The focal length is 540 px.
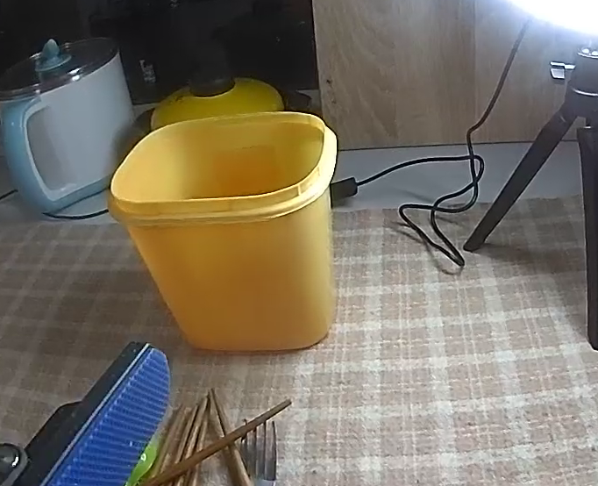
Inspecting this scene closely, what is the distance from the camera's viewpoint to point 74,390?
0.39 meters

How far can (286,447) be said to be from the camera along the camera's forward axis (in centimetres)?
33.2

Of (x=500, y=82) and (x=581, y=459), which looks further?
(x=500, y=82)

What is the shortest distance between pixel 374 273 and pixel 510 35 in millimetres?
310

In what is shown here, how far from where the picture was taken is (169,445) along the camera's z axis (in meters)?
0.34

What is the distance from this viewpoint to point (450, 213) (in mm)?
500

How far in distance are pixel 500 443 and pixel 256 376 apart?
174mm

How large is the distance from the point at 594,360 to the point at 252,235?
25.2 cm

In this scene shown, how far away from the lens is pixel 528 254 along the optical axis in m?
0.44

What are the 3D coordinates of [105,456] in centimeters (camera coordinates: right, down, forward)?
(-3.7, 3.9, 9.0)

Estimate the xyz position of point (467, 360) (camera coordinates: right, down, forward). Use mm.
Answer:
(117, 85, 363)

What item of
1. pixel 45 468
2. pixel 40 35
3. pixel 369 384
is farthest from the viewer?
pixel 40 35

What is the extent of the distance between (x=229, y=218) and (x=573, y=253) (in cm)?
30.3

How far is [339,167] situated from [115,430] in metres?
0.53

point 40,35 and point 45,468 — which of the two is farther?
point 40,35

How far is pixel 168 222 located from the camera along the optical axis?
1.023ft

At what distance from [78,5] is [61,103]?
0.24m

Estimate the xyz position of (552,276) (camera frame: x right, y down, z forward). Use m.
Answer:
(0.208, 0.031, 0.410)

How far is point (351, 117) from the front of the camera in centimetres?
60.3

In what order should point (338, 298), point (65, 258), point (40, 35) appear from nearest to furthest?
point (338, 298)
point (65, 258)
point (40, 35)

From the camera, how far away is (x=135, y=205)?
1.039ft

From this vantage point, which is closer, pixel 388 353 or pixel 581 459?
pixel 581 459

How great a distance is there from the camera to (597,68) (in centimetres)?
29.3
